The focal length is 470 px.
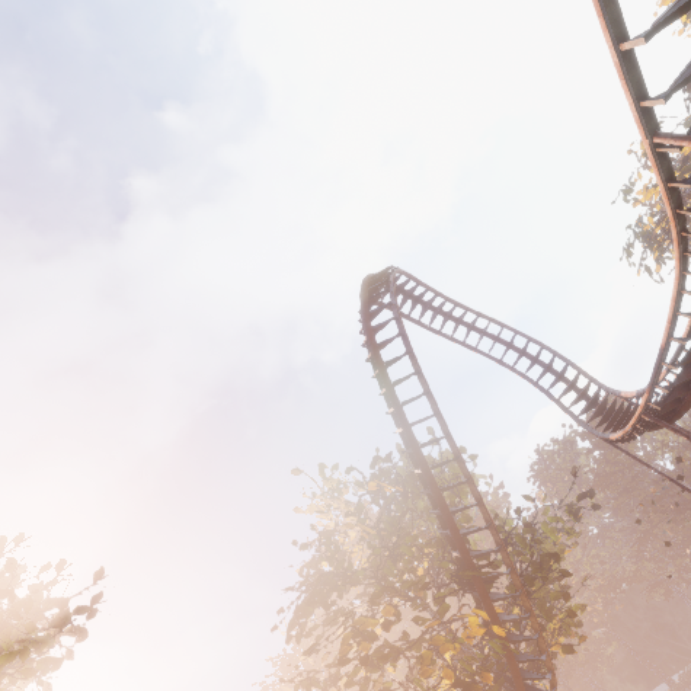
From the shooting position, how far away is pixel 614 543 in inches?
2919

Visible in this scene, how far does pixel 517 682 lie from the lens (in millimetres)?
18422

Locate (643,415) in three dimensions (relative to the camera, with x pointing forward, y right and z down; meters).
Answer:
(14.62, 9.24, 2.16)

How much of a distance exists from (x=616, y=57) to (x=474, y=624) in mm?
18052

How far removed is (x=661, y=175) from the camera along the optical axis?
799 cm

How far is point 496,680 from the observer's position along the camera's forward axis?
1951 centimetres

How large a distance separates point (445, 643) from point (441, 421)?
8163 millimetres

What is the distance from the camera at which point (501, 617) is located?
18201 mm

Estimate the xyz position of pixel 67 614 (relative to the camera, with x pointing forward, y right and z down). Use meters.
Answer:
(14.31, -8.48, 8.20)

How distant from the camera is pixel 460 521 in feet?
71.8

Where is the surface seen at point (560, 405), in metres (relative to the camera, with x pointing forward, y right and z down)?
(25.45, 11.65, 3.21)

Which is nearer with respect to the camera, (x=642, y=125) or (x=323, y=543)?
(x=642, y=125)

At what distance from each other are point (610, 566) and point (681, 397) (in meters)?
81.3

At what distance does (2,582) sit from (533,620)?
58.8ft

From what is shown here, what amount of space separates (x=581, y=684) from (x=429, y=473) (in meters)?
83.5

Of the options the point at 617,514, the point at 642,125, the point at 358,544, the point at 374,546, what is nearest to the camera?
the point at 642,125

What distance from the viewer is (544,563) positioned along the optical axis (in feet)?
66.2

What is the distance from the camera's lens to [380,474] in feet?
78.0

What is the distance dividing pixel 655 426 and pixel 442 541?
32.3 feet

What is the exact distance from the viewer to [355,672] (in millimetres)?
19279

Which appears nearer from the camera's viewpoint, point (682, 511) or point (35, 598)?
point (35, 598)

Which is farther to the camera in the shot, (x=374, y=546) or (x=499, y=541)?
(x=374, y=546)

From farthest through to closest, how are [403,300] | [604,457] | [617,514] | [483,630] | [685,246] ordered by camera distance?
[617,514]
[604,457]
[403,300]
[483,630]
[685,246]
